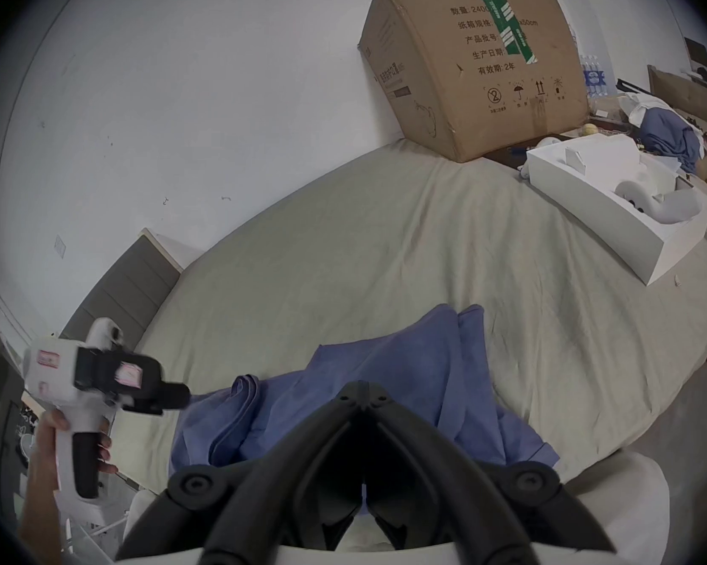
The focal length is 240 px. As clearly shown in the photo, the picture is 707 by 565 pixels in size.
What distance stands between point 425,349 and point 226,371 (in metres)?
0.331

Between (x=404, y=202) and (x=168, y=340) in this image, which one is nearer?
(x=404, y=202)

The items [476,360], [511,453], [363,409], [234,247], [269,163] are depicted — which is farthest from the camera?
[269,163]

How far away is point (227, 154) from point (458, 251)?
1165 millimetres

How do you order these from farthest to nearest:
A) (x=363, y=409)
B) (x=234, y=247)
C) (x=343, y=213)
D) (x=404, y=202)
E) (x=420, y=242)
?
(x=234, y=247)
(x=343, y=213)
(x=404, y=202)
(x=420, y=242)
(x=363, y=409)

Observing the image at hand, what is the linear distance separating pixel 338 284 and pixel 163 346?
0.643m

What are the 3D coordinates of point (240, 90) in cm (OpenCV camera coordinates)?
(-51.8, -86.6, 78.8)

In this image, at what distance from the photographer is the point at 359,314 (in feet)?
1.014

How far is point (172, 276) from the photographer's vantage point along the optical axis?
1218 millimetres

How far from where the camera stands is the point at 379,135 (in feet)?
3.246

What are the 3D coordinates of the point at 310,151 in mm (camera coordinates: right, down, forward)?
(-205, -615, 1015)

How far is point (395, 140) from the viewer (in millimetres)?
1003

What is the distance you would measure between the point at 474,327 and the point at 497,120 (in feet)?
1.860

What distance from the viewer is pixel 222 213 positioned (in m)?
1.158

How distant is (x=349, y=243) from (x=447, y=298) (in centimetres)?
24.5

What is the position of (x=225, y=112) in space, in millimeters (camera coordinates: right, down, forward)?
(-600, -788, 844)

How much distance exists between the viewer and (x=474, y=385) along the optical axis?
0.511 feet

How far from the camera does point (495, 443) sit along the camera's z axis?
0.122m

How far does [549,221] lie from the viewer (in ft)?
0.842

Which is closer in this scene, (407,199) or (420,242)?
(420,242)

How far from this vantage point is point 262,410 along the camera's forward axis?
247 mm

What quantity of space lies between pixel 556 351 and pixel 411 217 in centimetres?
32.5

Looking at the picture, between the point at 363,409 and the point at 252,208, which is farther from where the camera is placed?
the point at 252,208
